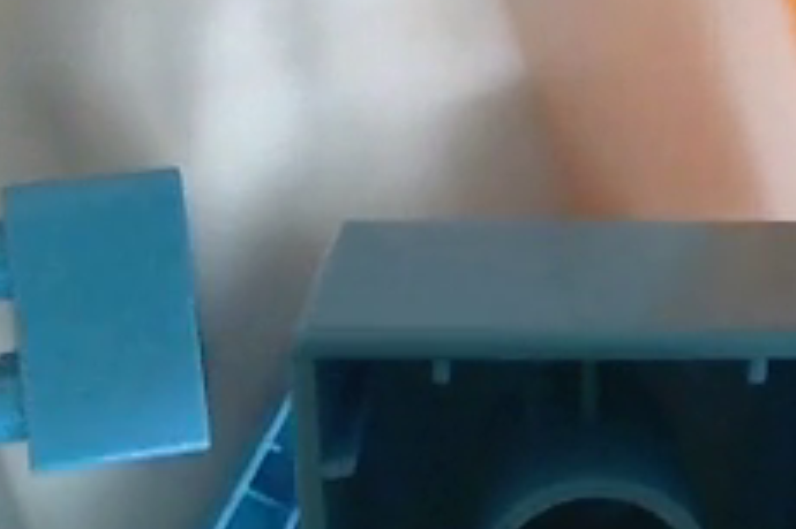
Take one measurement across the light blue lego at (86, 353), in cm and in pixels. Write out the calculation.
Real size ≈ 3.1 cm
Endpoints: (66, 182), (99, 460)
Size in pixels = √((99 - 66)² + (460 - 182)²) = 280 px
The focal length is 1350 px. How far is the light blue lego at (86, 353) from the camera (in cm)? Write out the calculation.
Depth = focal length × real size / size in pixels = 1350 × 3.1 / 280 = 14.9 cm
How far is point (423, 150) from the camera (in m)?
0.22
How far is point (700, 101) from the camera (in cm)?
16.5
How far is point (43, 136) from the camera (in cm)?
20.7
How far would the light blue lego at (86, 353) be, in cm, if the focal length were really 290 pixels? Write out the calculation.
Depth = focal length × real size / size in pixels = 290 × 3.1 / 280 = 3.2 cm
